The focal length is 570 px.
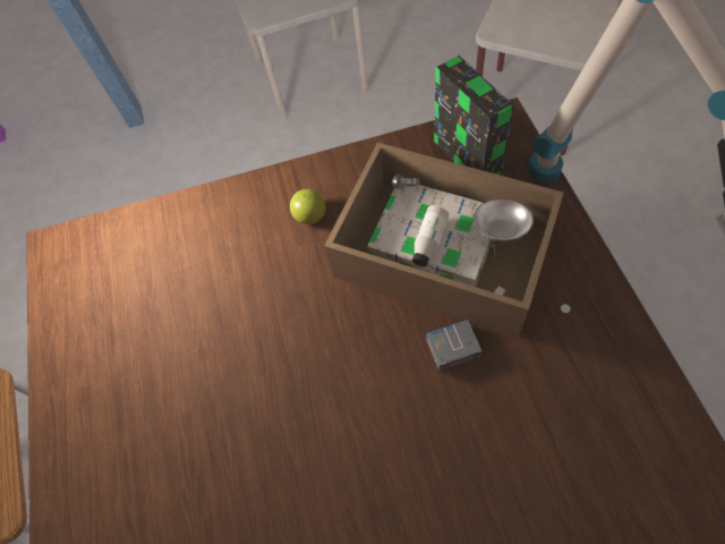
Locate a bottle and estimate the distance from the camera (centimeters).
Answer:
(429, 235), 104.8 centimeters

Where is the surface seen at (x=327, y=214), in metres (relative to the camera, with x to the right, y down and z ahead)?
(-0.073, -0.122, 1.227)

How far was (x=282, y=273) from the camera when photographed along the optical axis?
1167 mm

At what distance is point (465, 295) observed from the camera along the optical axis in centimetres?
99.3

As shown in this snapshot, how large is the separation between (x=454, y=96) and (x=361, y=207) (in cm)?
28.4

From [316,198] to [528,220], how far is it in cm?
42.5

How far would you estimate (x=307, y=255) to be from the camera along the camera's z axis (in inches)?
46.54

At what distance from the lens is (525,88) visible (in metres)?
2.474

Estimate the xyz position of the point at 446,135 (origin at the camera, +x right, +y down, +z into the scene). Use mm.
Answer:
(183, -296, 1227)

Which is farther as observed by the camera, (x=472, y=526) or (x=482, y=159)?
(x=482, y=159)

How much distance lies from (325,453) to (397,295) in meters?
0.320

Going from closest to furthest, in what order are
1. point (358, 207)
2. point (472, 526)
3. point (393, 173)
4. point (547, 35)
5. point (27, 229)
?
point (472, 526), point (358, 207), point (393, 173), point (547, 35), point (27, 229)

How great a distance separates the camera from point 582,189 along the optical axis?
2.188 metres

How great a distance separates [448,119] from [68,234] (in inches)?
33.12

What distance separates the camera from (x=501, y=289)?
1091 mm

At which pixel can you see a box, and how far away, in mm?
(453, 345), 1027 mm

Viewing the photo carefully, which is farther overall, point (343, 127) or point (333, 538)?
point (343, 127)

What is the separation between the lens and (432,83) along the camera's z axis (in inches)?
99.95

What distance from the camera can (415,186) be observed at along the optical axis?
1.160 m
